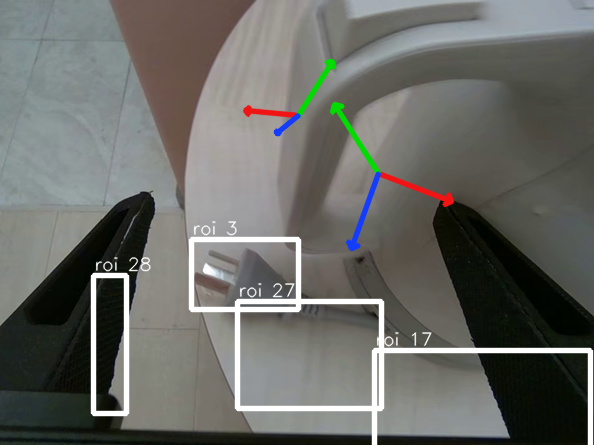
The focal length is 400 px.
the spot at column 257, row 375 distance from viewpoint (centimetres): 22
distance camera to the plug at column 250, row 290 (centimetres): 21
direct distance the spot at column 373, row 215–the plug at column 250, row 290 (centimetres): 8
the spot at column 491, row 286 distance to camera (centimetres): 10
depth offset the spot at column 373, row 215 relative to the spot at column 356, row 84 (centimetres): 9
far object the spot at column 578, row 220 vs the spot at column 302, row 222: spot at column 302, row 222
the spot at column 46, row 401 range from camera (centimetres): 6
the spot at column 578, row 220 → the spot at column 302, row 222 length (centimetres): 8
